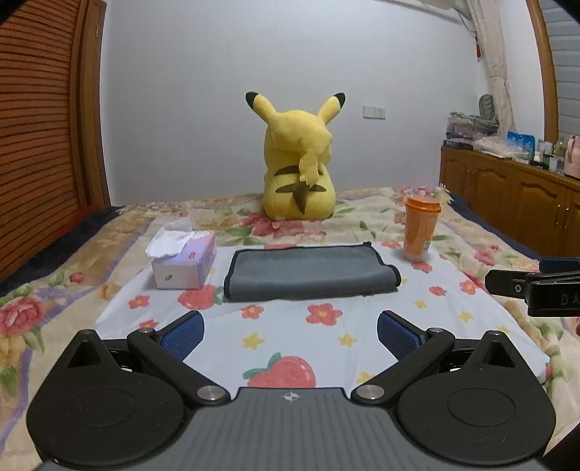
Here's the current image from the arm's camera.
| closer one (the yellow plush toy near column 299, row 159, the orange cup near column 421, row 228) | orange cup |
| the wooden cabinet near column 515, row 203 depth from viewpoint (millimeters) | 1107 |
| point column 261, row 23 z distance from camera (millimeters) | 1307 |
